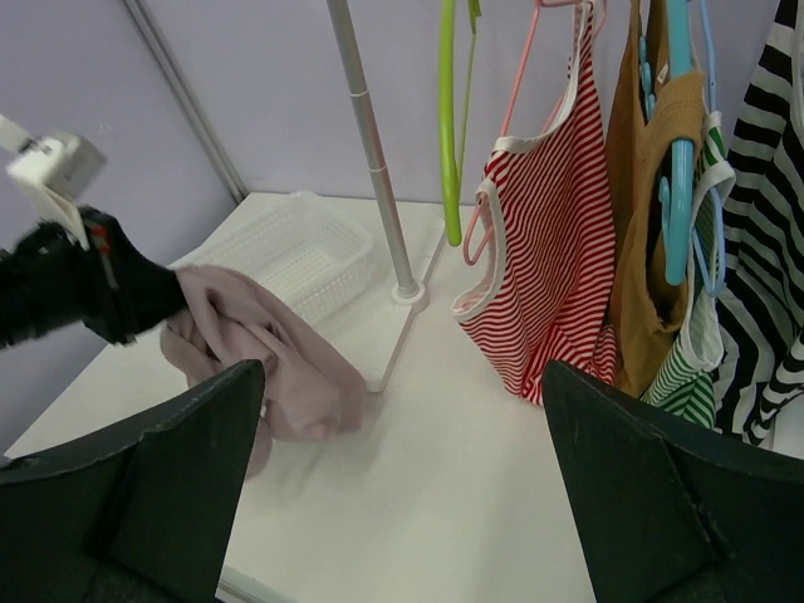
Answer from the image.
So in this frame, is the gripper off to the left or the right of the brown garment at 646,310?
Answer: left
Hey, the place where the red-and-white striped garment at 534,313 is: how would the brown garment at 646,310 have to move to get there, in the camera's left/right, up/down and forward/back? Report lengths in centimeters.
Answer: left 7.8 / down 0.3 / forward 9.3
